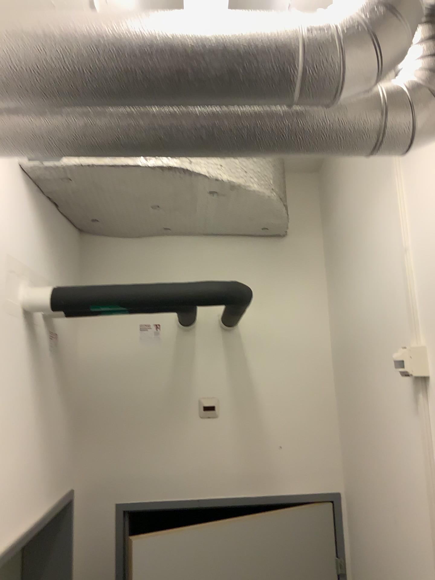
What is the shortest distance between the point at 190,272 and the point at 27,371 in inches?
37.6

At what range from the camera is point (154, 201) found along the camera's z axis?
1882 millimetres

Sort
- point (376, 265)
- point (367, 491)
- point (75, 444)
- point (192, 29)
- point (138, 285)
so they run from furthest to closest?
1. point (75, 444)
2. point (367, 491)
3. point (376, 265)
4. point (138, 285)
5. point (192, 29)

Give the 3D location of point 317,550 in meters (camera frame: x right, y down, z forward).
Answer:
(0.43, 1.15, 2.08)

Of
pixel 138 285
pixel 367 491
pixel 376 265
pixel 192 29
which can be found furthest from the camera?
pixel 367 491

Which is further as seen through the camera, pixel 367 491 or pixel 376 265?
pixel 367 491

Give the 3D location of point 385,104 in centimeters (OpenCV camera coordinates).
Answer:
(32, -34, 92)

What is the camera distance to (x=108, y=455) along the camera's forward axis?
214 centimetres

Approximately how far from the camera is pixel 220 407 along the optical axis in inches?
87.3

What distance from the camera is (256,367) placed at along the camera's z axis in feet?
7.43

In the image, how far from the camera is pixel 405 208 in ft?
4.73

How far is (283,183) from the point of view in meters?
2.47

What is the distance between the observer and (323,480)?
219 centimetres

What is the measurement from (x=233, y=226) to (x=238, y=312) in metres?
0.68

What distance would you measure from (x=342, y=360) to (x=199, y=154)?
1.44 metres

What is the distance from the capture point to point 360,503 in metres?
1.92

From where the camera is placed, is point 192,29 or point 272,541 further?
point 272,541

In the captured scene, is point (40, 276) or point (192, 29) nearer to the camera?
point (192, 29)

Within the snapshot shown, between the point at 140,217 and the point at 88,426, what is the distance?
3.13ft

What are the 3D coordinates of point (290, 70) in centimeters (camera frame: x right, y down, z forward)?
(11, -33, 75)

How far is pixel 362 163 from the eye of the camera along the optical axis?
180 centimetres

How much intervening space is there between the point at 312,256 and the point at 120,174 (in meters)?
1.13

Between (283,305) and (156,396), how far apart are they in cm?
74
